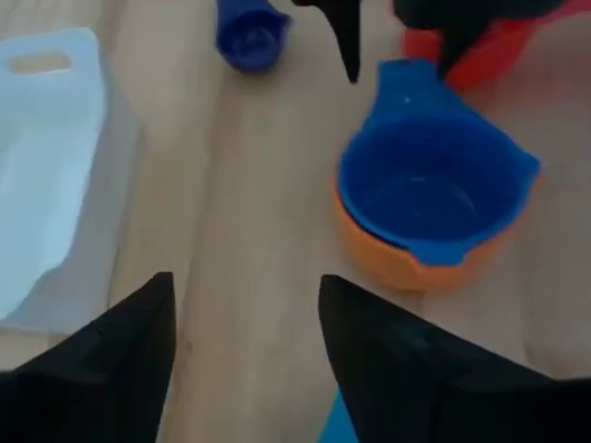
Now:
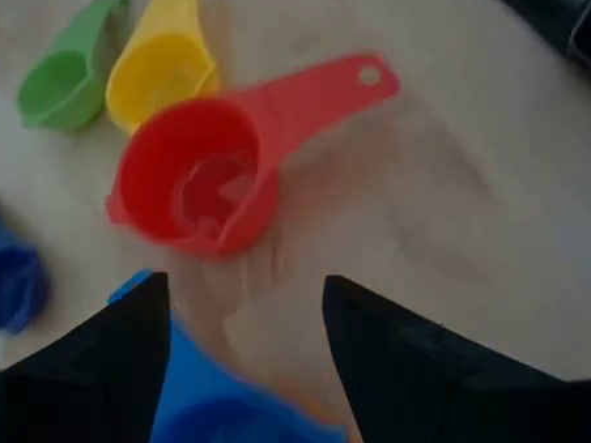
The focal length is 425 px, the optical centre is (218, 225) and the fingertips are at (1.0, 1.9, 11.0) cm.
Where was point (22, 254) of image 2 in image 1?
[276, 16]
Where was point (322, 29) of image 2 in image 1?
out of view
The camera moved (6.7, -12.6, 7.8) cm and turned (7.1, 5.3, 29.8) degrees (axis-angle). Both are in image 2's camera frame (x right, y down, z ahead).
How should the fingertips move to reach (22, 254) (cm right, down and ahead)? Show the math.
In image 1: (276, 16)
Lens distortion: small
Without the rotation = (276, 16) rotated by (-7.1, -5.3, -29.8) degrees = (143, 84)
Parallax in y = 84 - 254 = -170 px
Pixels from centre = 84 - 225 = -141 px
Depth = (focal length × move down - pixels from centre × move ahead) / parallax = (425 × (-12.6) - (-141) × 7.8) / (-170) = (-5355 - (-1099.8)) / (-170) = -4255.2 / (-170) = 25.0 cm
Right of the camera = (x - centre x) × depth / focal length = (22 - 218) × 25.0 / 425 = -11.5 cm
Down from the camera = (y - centre y) × depth / focal length = (254 - 225) × 25.0 / 425 = 1.7 cm
From the fingertips = (right, down, depth) - fingertips = (-11.5, 1.7, 25.0) - (1.0, 1.9, 11.0) = (-12.5, -0.2, 14.0) cm
Between the fingers? no
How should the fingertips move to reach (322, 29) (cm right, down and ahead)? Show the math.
In image 1: out of view, so can't triangulate
Estimated depth ≈ 24.3 cm
Right of the camera = (x - centre x) × depth / focal length = (322 - 218) × 24.3 / 425 = 5.9 cm
Down from the camera = (y - centre y) × depth / focal length = (29 - 225) × 24.3 / 425 = -11.2 cm
From the fingertips = (right, down, depth) - fingertips = (5.9, -11.2, 24.3) - (1.0, 1.9, 11.0) = (4.9, -13.1, 13.3) cm
Between the fingers? no
